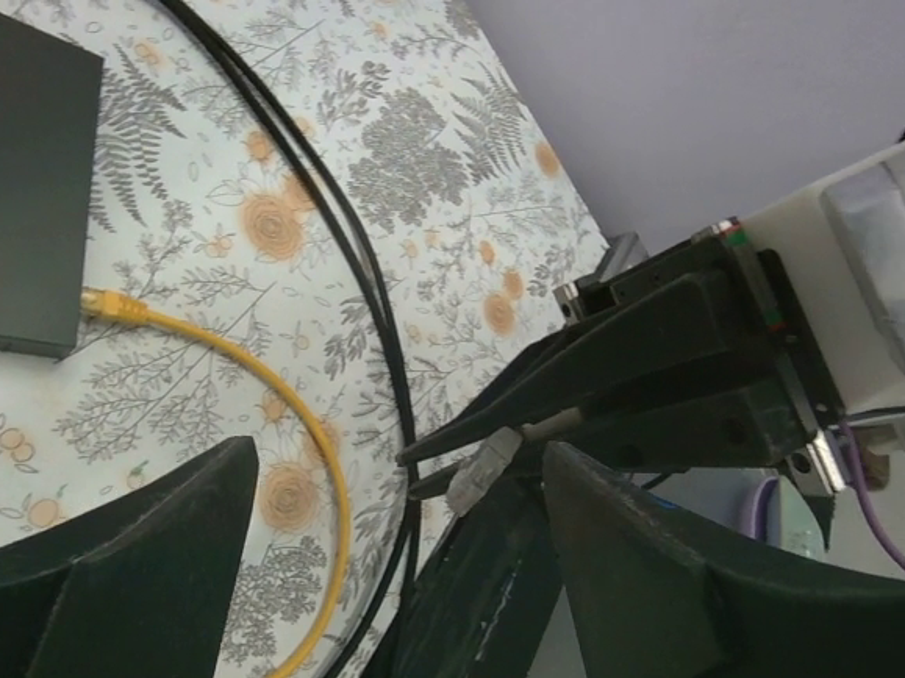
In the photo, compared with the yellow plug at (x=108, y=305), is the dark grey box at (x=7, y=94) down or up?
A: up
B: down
A

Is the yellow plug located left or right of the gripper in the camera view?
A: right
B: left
B

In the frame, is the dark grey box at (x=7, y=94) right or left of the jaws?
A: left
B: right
A

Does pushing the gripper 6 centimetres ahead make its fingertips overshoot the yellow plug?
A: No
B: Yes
A

